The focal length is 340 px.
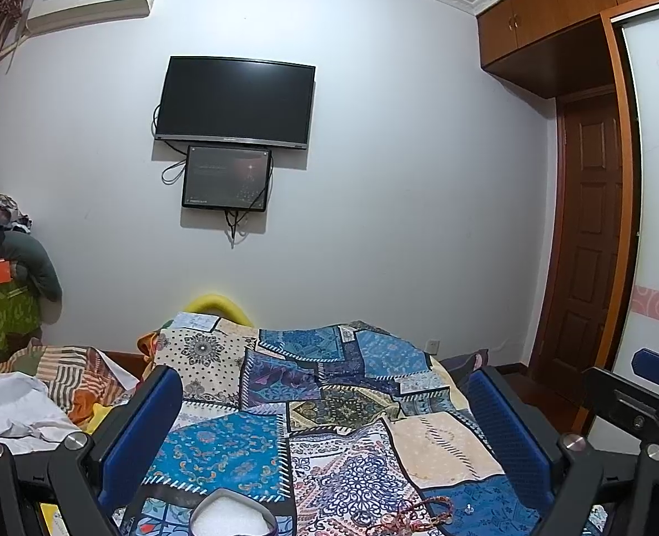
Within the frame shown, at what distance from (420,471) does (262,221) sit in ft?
4.547

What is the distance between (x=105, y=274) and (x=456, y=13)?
8.604 feet

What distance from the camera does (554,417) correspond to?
5.164ft

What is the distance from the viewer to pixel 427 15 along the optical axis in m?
1.648

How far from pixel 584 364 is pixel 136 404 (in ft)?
7.471

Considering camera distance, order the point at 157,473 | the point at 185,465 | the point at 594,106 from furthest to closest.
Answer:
the point at 594,106, the point at 185,465, the point at 157,473

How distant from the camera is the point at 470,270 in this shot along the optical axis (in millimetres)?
1945

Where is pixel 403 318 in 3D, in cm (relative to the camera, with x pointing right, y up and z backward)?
(42.0, -28.4, -188.5)

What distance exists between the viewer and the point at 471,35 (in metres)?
1.730

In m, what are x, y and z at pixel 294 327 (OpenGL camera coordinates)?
(-0.180, -0.305, -1.736)

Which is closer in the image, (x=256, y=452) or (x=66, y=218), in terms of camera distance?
(x=256, y=452)

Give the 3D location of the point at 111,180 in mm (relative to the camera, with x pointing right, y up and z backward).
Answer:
(-1073, 437, -1396)

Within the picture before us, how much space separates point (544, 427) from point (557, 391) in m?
2.360

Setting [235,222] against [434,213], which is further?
[434,213]

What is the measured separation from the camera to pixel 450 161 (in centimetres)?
181.0

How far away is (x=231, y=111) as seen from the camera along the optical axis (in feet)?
4.695

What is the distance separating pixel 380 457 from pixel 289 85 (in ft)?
5.187

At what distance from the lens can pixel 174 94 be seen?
1.348 meters

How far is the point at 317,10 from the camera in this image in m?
1.501

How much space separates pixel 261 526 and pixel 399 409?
16.80 inches

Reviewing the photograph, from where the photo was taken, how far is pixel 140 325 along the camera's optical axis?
1.534 meters

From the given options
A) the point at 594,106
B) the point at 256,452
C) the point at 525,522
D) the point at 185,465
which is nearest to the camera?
the point at 525,522

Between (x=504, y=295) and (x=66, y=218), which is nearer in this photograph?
(x=66, y=218)
